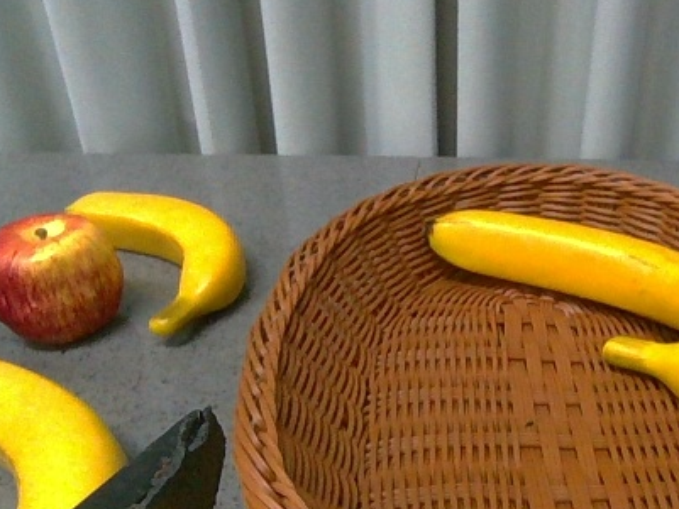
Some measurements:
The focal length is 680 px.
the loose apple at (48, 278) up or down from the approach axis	down
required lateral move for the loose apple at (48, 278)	left
